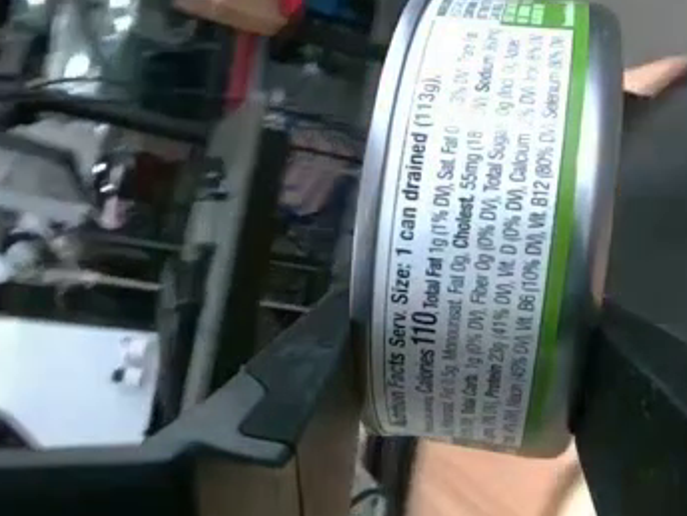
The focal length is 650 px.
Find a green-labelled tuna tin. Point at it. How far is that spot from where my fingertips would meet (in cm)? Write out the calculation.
Where the fingertips would meet: at (471, 316), depth ≈ 10.9 cm
Green-labelled tuna tin: at (492, 145), depth ≈ 8.7 cm
Forward = object depth - fingertip depth = 8.7 - 10.9 = -2.2 cm
Right of the fingertips ≈ 0.1 cm
Down from the fingertips ≈ -2.7 cm
Straight-line distance = √(forward² + right² + down²) = √((-2.2)² + 0.1² + (-2.7)²) = 3.5 cm
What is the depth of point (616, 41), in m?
0.094
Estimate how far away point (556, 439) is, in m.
0.093
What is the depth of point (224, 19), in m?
2.098
